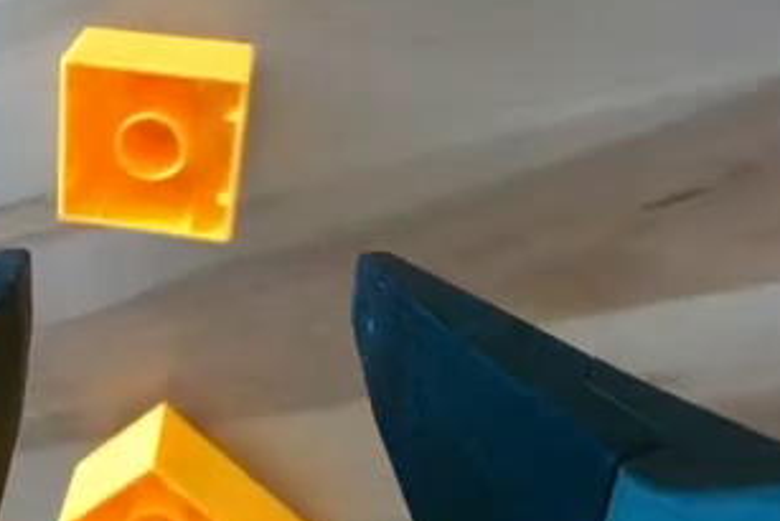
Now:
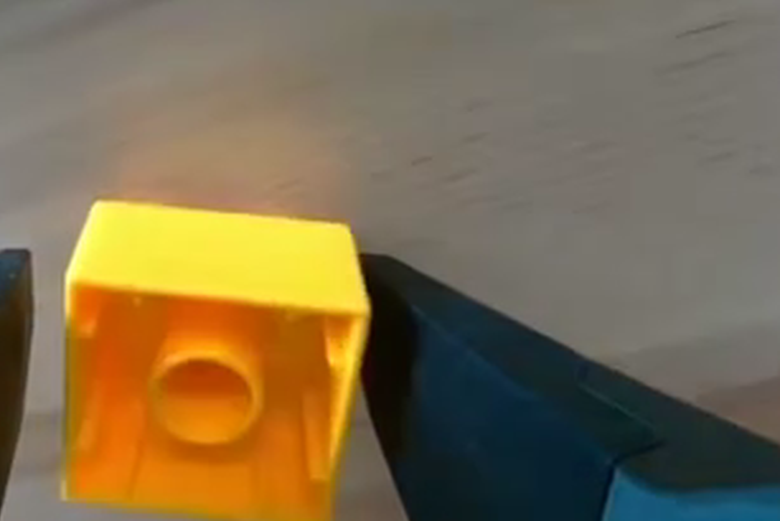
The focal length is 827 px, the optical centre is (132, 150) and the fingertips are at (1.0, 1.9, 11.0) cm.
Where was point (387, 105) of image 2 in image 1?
out of view
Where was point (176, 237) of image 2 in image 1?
[140, 45]
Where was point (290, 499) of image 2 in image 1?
[200, 214]
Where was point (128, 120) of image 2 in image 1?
out of view
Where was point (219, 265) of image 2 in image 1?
[164, 59]
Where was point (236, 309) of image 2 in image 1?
[171, 83]
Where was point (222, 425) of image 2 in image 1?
[163, 167]
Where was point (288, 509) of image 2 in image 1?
[198, 220]
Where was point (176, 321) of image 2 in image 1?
[133, 91]
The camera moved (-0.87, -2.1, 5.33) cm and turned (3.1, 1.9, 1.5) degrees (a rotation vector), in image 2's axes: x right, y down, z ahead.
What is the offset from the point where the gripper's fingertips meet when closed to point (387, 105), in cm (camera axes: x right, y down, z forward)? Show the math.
Match in image 1: out of view, so can't triangulate
Estimated depth ~ 10.0 cm
Right of the camera = (x - centre x) * depth / focal length = (387 - 132) * 10.0 / 827 = 3.1 cm
Down from the camera = (y - centre y) * depth / focal length = (105 - 150) * 10.0 / 827 = -0.5 cm
Offset = (right, down, depth) - fingertips = (3.1, -0.5, 10.0) - (1.0, 1.9, 11.0) = (2.1, -2.4, -1.0) cm
If I closed now, would that point be between the fingertips? no
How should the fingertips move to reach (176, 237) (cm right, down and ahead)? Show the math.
Match in image 1: (140, 45)
Lens distortion: small
With the camera's turn undone = (140, 45) rotated by (-3.1, -1.9, -1.5) degrees = (110, 90)
Shift in y = 90 - 237 = -147 px
Pixels from centre = 90 - 150 = -60 px
Depth = (focal length * move down - pixels from centre * move ahead) / shift = (827 * (-2.1) - (-60) * 5.33) / (-147) = (-1736.7 - (-319.8)) / (-147) = -1416.9 / (-147) = 9.6 cm
Right of the camera = (x - centre x) * depth / focal length = (176 - 132) * 9.6 / 827 = 0.5 cm
Down from the camera = (y - centre y) * depth / focal length = (237 - 150) * 9.6 / 827 = 1.0 cm
Offset = (right, down, depth) - fingertips = (0.5, 1.0, 9.6) - (1.0, 1.9, 11.0) = (-0.5, -0.9, -1.4) cm
If I closed now, would that point be between the fingertips? maybe
